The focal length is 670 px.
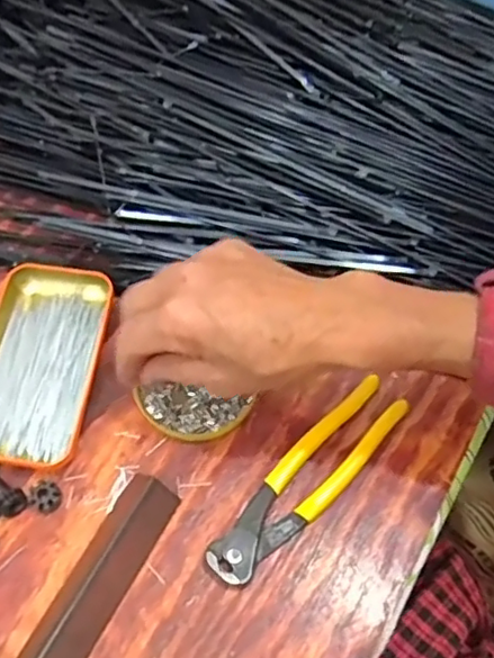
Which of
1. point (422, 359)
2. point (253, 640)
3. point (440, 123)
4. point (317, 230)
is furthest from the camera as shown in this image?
point (440, 123)

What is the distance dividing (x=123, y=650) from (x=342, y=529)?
15.0 cm

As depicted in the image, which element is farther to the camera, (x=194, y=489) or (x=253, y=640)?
(x=194, y=489)

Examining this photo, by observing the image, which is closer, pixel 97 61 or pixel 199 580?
pixel 199 580

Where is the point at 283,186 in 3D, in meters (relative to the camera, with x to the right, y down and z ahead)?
(0.027, -0.105, 0.508)

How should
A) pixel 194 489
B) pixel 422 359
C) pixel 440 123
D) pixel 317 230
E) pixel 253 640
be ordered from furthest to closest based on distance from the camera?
1. pixel 440 123
2. pixel 317 230
3. pixel 194 489
4. pixel 253 640
5. pixel 422 359

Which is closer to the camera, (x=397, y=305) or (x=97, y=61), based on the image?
(x=397, y=305)

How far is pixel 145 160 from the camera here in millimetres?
516

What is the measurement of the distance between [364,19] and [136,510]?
1.422ft

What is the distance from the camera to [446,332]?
0.337 meters

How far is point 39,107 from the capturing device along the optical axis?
53.1cm

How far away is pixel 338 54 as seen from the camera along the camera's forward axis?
553mm

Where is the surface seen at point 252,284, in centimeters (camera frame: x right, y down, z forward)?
(0.3, -2.4, 36.4)

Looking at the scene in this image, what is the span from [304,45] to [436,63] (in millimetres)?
107

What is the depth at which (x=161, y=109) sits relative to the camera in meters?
0.519

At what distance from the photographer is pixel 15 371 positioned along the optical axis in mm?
458

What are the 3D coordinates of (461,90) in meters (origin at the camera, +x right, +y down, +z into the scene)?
(0.171, -0.188, 0.552)

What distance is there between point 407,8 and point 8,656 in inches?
22.32

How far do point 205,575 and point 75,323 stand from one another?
200 mm

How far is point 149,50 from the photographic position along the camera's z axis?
1.821 feet

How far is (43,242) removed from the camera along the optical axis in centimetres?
51.9

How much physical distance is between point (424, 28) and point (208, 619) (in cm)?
48.8

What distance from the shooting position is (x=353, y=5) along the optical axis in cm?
57.8
